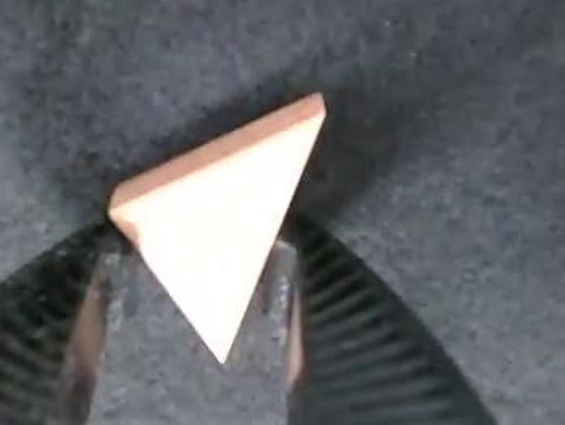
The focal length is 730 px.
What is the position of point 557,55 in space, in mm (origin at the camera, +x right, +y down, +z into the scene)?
(38, -22, 107)

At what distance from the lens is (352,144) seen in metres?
0.11

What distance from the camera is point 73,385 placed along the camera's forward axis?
0.10m

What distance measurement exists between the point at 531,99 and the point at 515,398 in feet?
0.24

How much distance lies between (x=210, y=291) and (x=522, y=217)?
5.2 cm

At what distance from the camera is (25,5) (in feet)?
0.30

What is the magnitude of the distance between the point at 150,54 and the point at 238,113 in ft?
0.05

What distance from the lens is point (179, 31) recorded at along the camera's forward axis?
9.7 cm

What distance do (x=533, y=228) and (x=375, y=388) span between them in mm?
50

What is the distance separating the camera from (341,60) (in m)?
0.10

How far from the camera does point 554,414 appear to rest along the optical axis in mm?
164

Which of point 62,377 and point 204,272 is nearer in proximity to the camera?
point 62,377

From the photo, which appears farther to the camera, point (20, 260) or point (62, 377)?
point (20, 260)

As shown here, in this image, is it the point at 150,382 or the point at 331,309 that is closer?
the point at 331,309

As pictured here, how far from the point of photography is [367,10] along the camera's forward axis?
9.9 centimetres

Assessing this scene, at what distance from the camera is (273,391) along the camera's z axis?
149 millimetres

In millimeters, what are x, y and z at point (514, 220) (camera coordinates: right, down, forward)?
(37, 1, 127)

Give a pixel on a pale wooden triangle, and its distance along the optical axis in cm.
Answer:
[226,201], 10.9 cm
